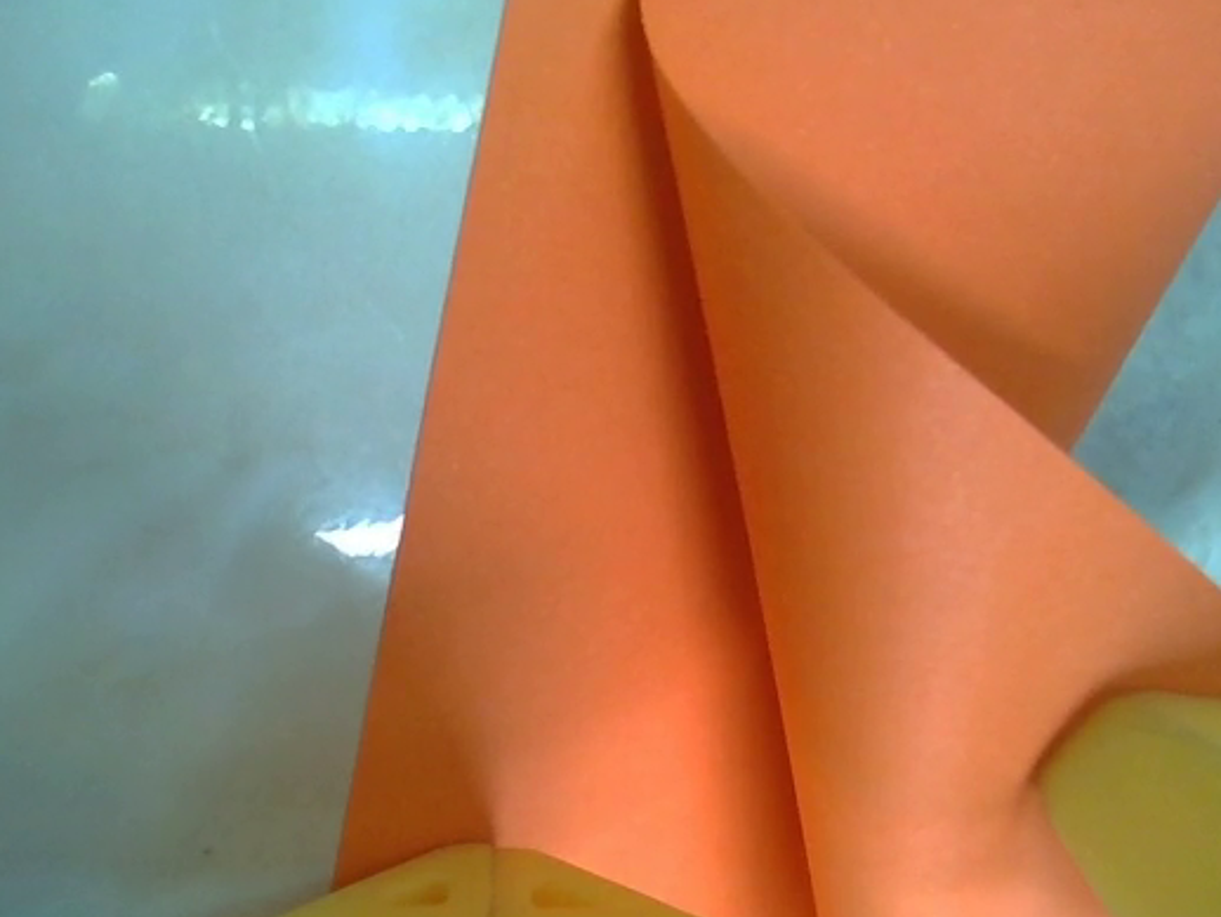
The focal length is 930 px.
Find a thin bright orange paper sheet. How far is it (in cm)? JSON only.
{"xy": [764, 592], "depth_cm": 8.5}
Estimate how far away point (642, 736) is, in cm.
9.4
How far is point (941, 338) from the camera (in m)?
0.099
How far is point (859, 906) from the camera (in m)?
0.096
